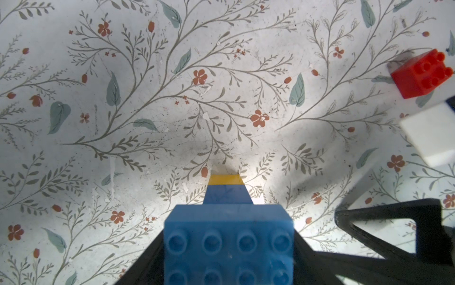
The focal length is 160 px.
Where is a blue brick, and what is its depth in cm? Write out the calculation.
Location: (229, 244)
Opposite edges: (164, 244), (293, 244)
Size in the image = 293 - 164 = 129 px
True size ≈ 5.3 cm
Depth = focal length · true size / size in the image = 160 · 5.3 / 129 = 6.6 cm
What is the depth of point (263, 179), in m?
0.176
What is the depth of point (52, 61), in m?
0.162
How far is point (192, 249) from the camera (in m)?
0.067
